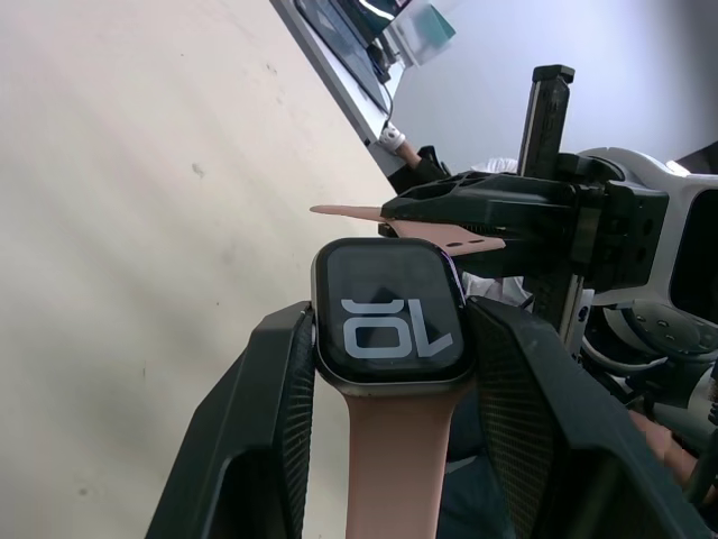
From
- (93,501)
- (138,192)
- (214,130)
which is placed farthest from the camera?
(214,130)

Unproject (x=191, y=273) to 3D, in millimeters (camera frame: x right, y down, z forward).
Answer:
(-82, 2, 216)

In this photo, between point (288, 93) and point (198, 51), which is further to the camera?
point (288, 93)

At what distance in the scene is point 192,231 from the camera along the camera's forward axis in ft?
0.75

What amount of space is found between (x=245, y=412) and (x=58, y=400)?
0.12 m

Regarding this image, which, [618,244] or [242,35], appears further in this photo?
[242,35]

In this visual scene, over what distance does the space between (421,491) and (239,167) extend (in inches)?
9.73

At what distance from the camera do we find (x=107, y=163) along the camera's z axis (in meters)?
0.20

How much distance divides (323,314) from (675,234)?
0.12 metres

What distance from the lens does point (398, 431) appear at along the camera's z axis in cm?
9.5

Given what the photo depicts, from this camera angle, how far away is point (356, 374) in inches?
3.43

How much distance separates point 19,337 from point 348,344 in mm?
119

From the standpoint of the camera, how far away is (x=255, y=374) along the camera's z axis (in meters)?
0.07

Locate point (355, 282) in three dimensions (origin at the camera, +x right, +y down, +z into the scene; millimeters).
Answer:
(-1, 3, 101)

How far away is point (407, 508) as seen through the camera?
0.10m

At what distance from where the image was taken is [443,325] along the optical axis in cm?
9.4

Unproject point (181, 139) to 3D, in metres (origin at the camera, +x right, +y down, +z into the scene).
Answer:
(-0.104, -0.075, 0.257)

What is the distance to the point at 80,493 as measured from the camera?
0.14m

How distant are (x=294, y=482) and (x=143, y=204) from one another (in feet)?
0.60

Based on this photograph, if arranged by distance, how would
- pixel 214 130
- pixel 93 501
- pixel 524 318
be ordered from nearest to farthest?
pixel 524 318 → pixel 93 501 → pixel 214 130

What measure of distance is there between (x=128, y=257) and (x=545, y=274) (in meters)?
0.17

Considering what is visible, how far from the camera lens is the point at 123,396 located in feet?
0.53

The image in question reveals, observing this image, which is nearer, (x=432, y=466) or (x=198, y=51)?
(x=432, y=466)
